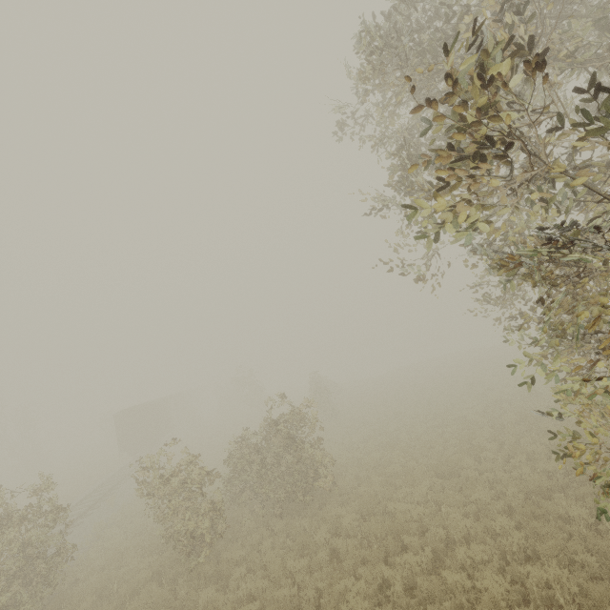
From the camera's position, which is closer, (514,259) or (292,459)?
(514,259)

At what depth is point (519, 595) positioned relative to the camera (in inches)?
251

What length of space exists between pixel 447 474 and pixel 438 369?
90.8ft

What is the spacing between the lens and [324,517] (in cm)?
1120

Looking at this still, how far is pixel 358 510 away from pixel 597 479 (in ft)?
30.8

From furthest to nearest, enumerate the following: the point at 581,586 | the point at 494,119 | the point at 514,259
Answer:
the point at 581,586 > the point at 514,259 > the point at 494,119

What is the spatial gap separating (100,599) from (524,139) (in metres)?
16.5

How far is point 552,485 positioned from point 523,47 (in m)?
12.0

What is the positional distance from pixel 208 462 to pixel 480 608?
71.4 feet

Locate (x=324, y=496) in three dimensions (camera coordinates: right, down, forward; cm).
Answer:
(84, 818, 1305)

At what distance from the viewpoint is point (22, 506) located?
24.8m

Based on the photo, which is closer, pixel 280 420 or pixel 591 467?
pixel 591 467

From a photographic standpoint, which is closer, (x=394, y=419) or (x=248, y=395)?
(x=394, y=419)

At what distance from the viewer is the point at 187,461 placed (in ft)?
35.6

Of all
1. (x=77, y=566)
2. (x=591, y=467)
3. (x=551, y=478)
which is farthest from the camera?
(x=77, y=566)

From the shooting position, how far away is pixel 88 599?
31.1 ft

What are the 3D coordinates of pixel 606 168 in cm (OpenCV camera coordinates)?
(415, -188, 420)

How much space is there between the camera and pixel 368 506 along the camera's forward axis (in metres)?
10.9

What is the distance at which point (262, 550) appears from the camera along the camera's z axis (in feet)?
32.9

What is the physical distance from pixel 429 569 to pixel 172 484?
787 centimetres

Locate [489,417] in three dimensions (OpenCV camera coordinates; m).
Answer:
(10.15, 6.21, 16.78)

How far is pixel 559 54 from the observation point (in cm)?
449

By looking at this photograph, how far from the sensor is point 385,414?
74.6ft
